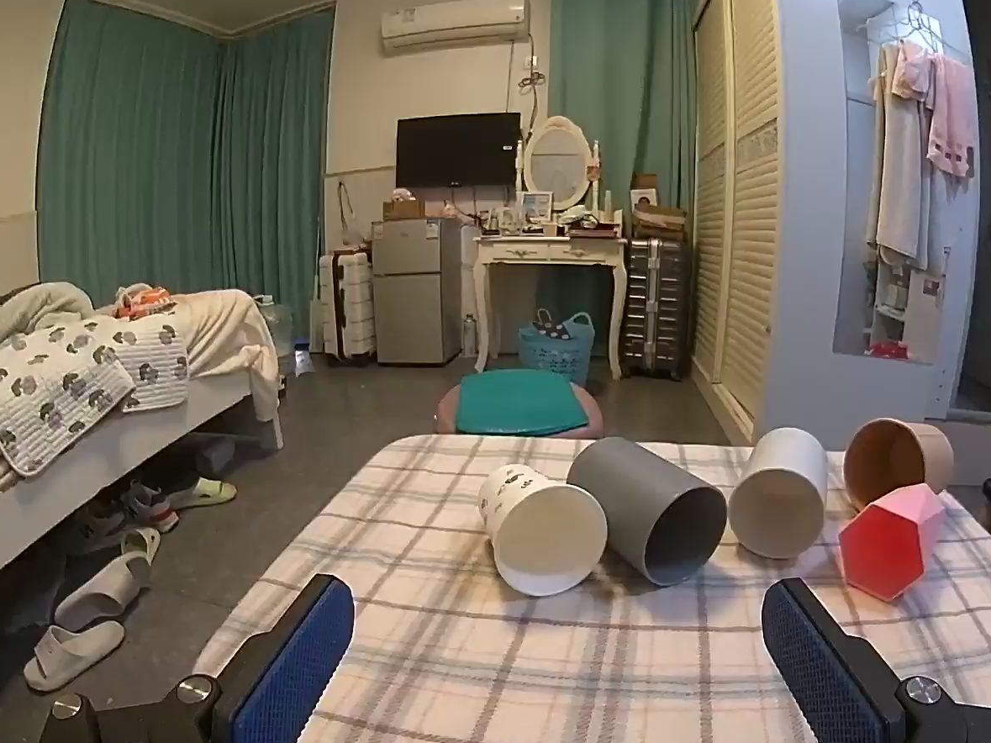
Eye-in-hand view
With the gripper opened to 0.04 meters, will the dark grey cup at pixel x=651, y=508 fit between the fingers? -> no
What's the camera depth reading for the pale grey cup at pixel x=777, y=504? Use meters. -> 0.326
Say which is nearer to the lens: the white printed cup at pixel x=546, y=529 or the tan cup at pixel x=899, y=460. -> white printed cup
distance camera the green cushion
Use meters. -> 0.775
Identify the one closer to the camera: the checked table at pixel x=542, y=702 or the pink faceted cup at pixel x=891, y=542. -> checked table
